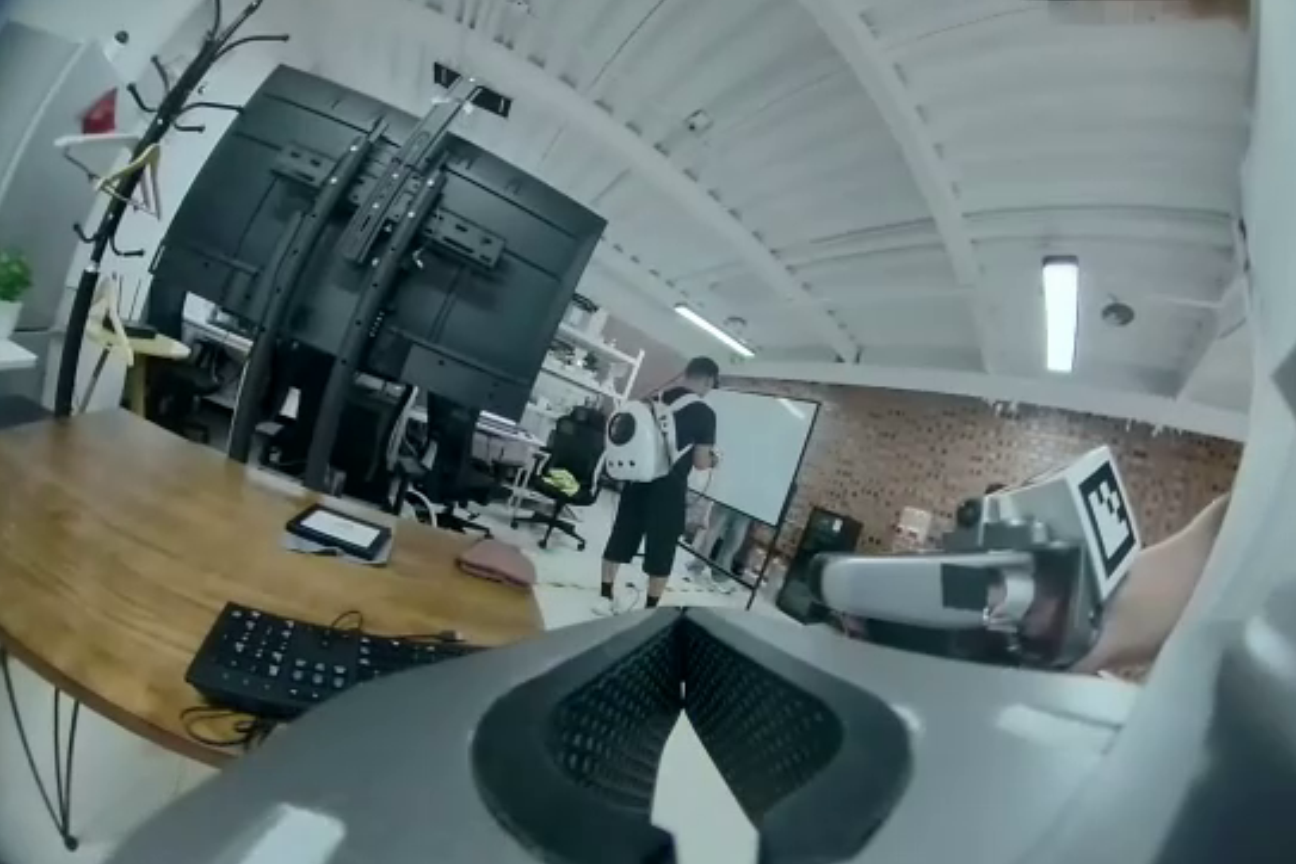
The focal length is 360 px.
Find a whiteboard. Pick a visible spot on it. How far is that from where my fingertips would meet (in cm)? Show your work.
Where the fingertips would meet: at (708, 606), depth ≈ 11.0 cm
Whiteboard: at (762, 433), depth ≈ 254.1 cm
Forward = object depth - fingertip depth = 254.1 - 11.0 = 243.1 cm
Right of the fingertips ≈ 56.1 cm
Down from the fingertips ≈ -11.6 cm
Total distance = √(forward² + right² + down²) = √(243.1² + 56.1² + (-11.6)²) = 249.8 cm
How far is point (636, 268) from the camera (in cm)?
363.8
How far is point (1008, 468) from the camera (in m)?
2.38
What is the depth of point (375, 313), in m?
0.63
